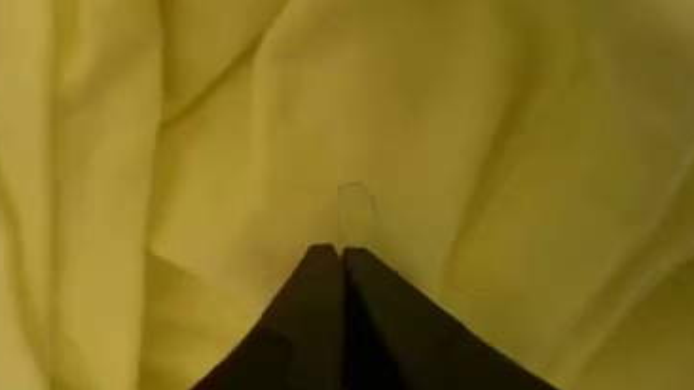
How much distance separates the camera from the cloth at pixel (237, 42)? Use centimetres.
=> Approximately 11.5 centimetres.
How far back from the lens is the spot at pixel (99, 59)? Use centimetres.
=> Roughly 10.8 centimetres from the viewpoint.
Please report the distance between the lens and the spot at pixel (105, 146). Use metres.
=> 0.115 metres, roughly.
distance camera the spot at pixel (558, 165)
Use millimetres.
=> Approximately 113 millimetres.
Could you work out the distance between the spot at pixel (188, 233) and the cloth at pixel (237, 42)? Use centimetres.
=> The distance is about 4.1 centimetres.
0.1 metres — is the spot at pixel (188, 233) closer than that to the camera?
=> No
